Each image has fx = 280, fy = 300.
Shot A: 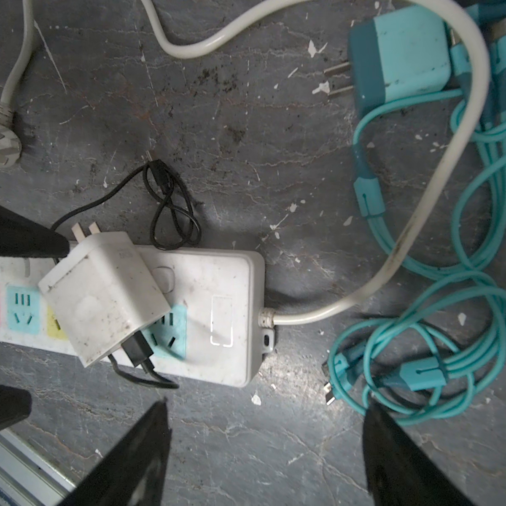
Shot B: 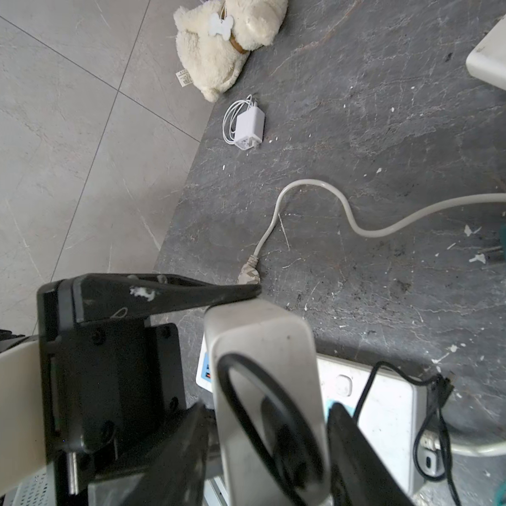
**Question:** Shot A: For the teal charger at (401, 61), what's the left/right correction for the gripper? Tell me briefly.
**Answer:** Around 2.8 inches to the right.

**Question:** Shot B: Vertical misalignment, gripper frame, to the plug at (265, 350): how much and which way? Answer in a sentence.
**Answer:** I'd say 1.1 inches up.

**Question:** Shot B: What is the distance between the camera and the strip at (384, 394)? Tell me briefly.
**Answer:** About 9.1 inches.

